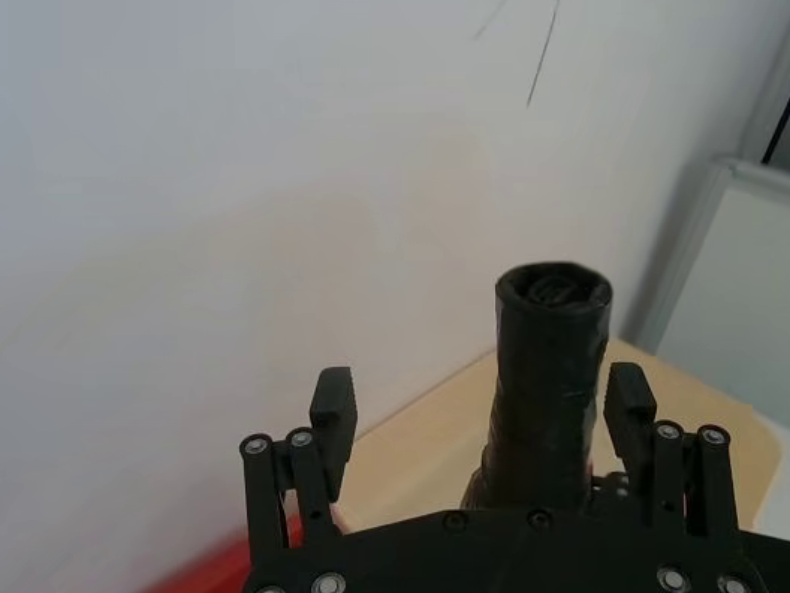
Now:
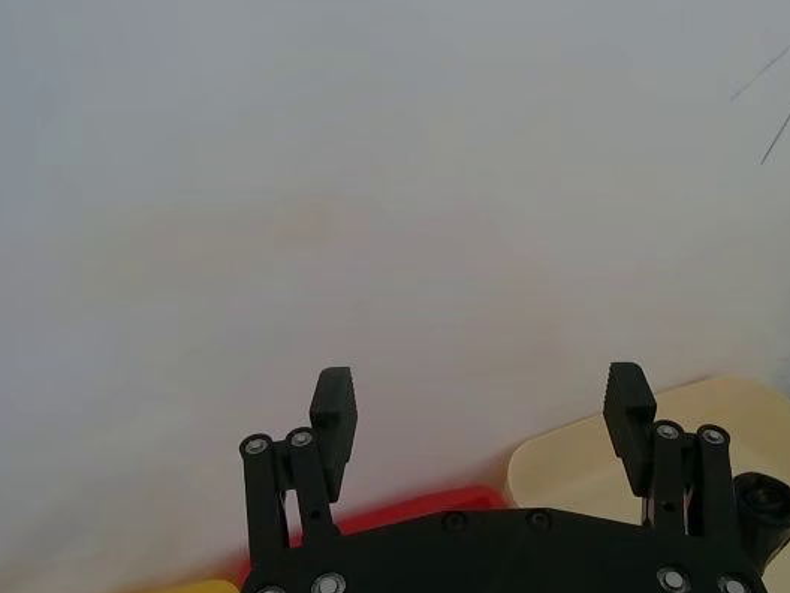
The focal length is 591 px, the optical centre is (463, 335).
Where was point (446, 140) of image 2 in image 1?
[99, 114]
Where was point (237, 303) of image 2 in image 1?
out of view
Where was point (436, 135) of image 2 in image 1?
[79, 109]
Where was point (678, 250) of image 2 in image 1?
[455, 207]
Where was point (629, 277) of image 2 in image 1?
[406, 245]
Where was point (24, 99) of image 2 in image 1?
out of view
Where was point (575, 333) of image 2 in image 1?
[358, 316]
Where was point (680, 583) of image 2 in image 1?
on the gripper
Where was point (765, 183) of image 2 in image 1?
[531, 125]
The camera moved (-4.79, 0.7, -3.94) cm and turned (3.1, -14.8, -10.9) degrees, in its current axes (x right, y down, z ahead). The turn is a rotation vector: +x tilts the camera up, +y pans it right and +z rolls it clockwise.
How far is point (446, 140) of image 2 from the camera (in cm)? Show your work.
Match in image 1: (99, 114)
Lens distortion: small
Corrected for the turn = (99, 114) rotated by (-3.1, 14.8, 10.9) degrees = (326, 127)
Disparity in x = 326 - 446 = -120 px
Pixels from centre = 326 - 463 = -137 px
Depth = (focal length × move right - pixels from centre × move ahead) / disparity = (591 × (-4.79) - (-137) × (-3.94)) / (-120) = (-2830.89 - 539.78) / (-120) = -3370.67 / (-120) = 28.1 cm
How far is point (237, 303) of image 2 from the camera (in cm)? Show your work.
Match in image 1: out of view, so can't triangulate
Depth by eye ≈ 25.2 cm
